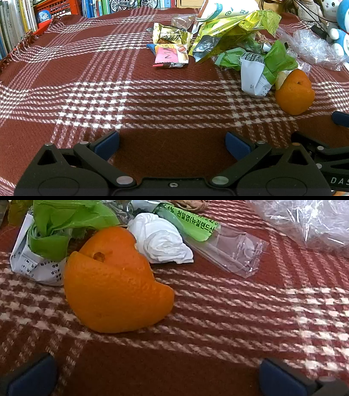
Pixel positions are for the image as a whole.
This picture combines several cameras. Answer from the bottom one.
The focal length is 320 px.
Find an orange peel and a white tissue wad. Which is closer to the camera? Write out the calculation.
Orange peel: at (113, 285), depth: about 15.9 cm
White tissue wad: at (159, 239), depth: about 21.4 cm
Comparison: 15.9 < 21.4
Closer to the camera: orange peel
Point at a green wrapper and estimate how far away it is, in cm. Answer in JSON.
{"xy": [70, 216], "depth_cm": 17.6}
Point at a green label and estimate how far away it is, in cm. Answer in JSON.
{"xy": [193, 224], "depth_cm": 23.7}
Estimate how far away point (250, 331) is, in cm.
17.6
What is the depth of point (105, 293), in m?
0.16
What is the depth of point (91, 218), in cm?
17.3
